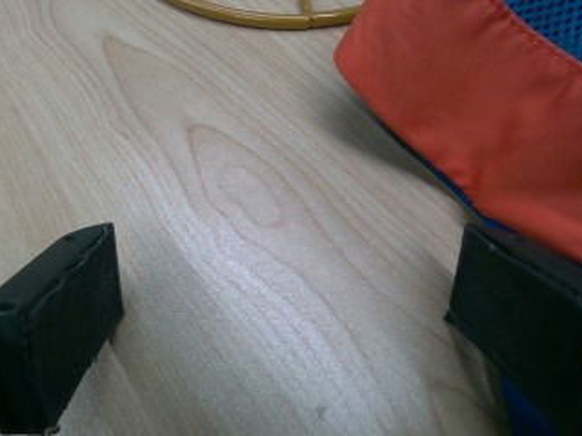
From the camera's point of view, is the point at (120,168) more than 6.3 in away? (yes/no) No.
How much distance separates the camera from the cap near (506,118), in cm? That's 10.4 cm.
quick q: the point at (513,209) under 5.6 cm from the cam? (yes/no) No.
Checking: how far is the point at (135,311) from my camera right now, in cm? Approximately 9.6 cm.
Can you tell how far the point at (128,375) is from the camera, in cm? That's 8.8 cm.
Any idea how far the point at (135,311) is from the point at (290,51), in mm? Around 105 mm, point to point.
